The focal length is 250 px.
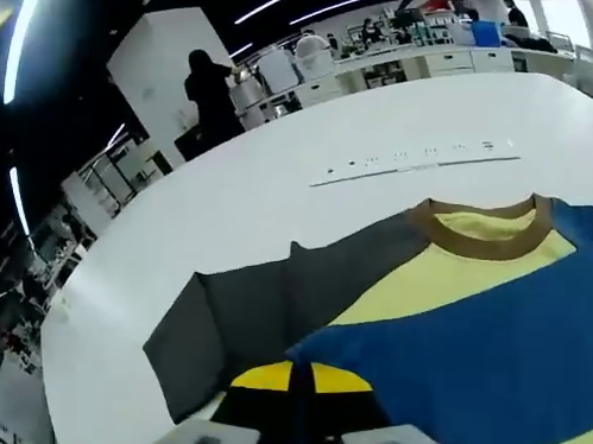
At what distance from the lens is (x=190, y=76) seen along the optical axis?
5.829 ft

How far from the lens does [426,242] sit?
186 millimetres

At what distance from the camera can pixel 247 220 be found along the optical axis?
1.196 feet

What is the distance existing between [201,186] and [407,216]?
23.02 inches

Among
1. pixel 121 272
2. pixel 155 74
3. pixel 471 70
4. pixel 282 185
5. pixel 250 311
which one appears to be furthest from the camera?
pixel 155 74

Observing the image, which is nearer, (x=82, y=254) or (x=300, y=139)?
(x=300, y=139)

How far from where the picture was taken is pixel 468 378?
9.4 cm

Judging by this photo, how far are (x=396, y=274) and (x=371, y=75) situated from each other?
478.1 centimetres

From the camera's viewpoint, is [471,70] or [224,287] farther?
[471,70]

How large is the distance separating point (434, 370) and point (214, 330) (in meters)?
0.187

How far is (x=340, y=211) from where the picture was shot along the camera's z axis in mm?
280

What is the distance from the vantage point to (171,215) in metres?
0.603

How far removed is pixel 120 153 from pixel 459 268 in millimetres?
6795

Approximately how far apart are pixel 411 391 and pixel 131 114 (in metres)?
3.508

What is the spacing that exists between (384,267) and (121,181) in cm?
673.4

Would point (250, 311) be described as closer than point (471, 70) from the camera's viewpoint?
Yes

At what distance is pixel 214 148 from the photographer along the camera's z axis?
1100 millimetres

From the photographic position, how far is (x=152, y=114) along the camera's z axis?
238.5cm

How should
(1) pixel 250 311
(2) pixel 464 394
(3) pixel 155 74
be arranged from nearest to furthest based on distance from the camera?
1. (2) pixel 464 394
2. (1) pixel 250 311
3. (3) pixel 155 74

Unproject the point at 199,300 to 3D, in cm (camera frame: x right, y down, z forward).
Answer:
(-10.7, 8.5, 25.0)

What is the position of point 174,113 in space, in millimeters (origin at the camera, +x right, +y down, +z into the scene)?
(-1320, -1220, 2329)

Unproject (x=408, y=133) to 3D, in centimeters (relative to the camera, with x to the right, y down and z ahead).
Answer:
(18.1, -14.9, 36.5)

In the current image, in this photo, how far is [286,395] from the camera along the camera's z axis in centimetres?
7.0
